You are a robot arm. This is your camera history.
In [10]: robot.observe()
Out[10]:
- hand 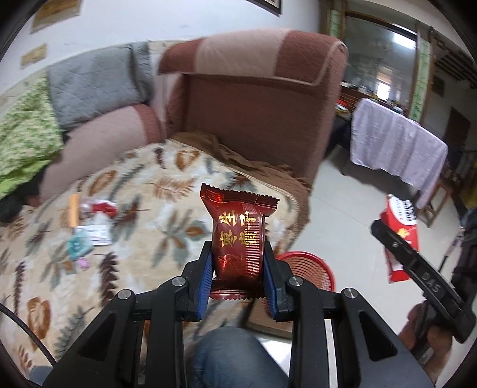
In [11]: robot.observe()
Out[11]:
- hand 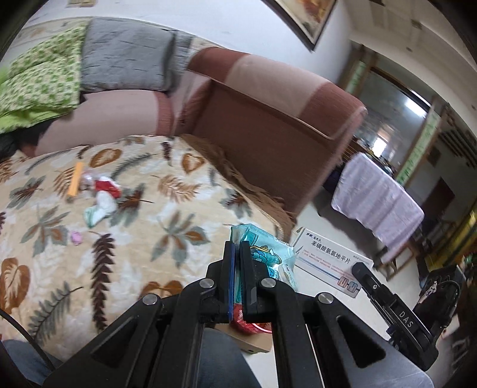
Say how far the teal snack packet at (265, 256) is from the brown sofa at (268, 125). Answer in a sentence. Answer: The distance of the teal snack packet at (265, 256) from the brown sofa at (268, 125) is about 27.2 inches.
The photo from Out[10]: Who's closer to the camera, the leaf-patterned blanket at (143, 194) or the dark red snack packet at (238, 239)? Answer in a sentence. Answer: Between the leaf-patterned blanket at (143, 194) and the dark red snack packet at (238, 239), the one closer to the camera is the dark red snack packet.
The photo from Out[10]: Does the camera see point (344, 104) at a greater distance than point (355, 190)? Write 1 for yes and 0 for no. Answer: 1
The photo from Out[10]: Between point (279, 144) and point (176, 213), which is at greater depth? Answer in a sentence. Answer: Of point (279, 144) and point (176, 213), the one sitting further away is point (279, 144).
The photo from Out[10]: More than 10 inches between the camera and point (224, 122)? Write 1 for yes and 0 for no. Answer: 1
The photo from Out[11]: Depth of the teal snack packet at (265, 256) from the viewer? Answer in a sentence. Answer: Looking through the camera, the teal snack packet at (265, 256) is about 5.2 inches away.
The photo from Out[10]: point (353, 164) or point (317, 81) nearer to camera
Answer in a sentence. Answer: Out of point (353, 164) and point (317, 81), closest to the camera is point (317, 81).
